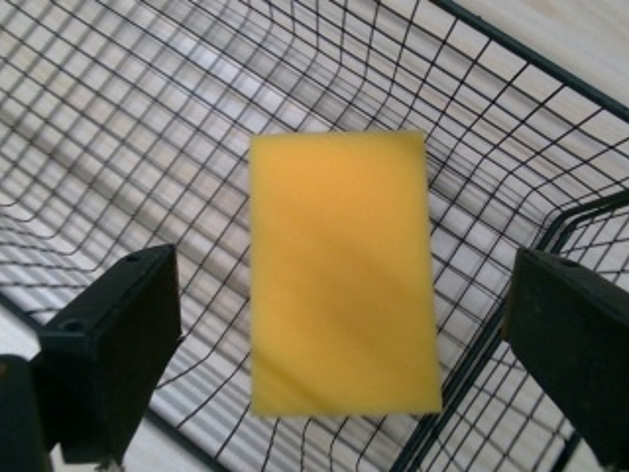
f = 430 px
- Depth estimate for the surface at column 565, row 44, please.
- 21.0 centimeters, roughly.
- Estimate the camera's range to the surface at column 246, row 410.
- It's roughly 18.5 centimeters from the lens.
- quick q: the surface at column 368, row 398 farther from cam than the surface at column 59, row 99? Write 1 for yes and 0 for no.
- 0
- Does the surface at column 344, row 410 lie farther from the camera than the surface at column 574, row 142? Write 1 for yes and 0 for no.
- 0
- How far is the surface at column 65, row 144 from where the picture was taken?
- It's about 20.2 centimeters away.
